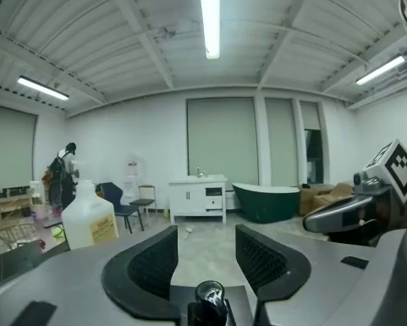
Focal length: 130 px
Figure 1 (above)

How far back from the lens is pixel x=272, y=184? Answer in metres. 2.7
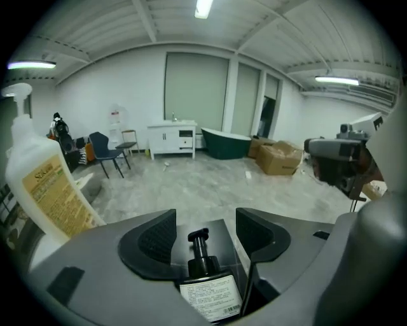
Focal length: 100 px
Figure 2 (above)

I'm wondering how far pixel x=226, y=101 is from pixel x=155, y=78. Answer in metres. 1.9
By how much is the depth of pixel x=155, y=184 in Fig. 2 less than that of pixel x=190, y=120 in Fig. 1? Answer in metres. 1.5
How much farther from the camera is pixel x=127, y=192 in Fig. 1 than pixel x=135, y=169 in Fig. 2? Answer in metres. 0.8
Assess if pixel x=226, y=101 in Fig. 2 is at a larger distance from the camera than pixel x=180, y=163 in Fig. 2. yes
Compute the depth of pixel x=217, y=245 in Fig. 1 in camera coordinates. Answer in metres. 1.5
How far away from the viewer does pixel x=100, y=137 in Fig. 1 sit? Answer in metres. 2.8
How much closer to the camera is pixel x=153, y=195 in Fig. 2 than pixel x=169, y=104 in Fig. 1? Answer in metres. 1.6
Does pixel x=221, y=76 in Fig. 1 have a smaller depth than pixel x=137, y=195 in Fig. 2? no
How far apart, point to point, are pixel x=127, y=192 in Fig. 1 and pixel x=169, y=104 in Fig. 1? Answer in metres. 2.2
